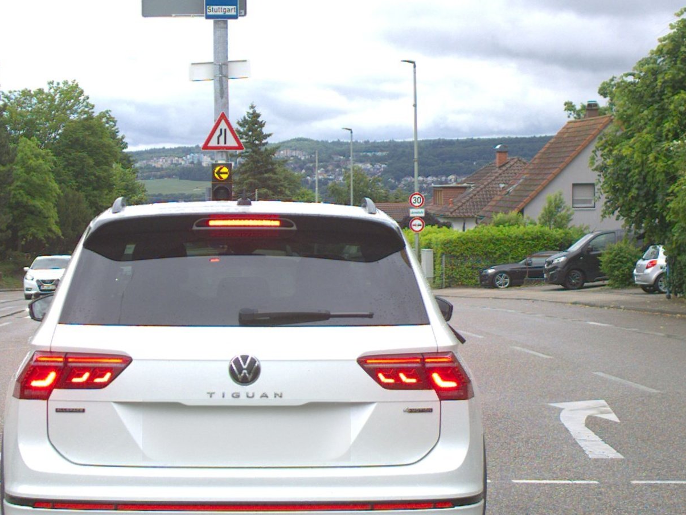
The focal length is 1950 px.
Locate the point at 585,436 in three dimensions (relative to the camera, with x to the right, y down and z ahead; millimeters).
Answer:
(1875, 1372, 15144)

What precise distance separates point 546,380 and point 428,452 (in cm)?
1484

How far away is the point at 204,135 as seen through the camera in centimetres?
3671

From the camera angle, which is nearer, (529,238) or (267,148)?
(267,148)

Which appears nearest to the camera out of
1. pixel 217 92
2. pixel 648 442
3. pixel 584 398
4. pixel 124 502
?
pixel 124 502

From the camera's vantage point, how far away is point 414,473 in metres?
6.82

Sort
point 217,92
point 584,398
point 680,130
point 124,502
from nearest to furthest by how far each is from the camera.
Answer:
point 124,502 → point 584,398 → point 217,92 → point 680,130

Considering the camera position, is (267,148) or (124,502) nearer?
(124,502)

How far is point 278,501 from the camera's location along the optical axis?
22.3ft

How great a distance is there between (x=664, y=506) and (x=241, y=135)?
1022 inches

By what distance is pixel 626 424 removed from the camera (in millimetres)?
16335

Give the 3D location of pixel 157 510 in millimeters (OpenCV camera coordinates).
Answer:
(-637, 863, 6688)

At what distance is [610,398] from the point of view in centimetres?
1879

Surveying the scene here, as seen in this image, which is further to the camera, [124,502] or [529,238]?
[529,238]

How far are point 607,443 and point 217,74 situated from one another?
75.8 feet

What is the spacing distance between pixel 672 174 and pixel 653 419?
32.6 meters

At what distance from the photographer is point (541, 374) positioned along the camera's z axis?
22.1m

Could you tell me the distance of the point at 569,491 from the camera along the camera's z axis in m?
11.9

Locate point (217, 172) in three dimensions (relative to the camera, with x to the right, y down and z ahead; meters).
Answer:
(-2.35, -1.58, 36.59)

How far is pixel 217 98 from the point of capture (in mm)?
36590

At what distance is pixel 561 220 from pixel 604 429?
6221 cm

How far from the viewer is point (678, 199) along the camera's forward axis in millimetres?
48525

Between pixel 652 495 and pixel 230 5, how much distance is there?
2571 centimetres
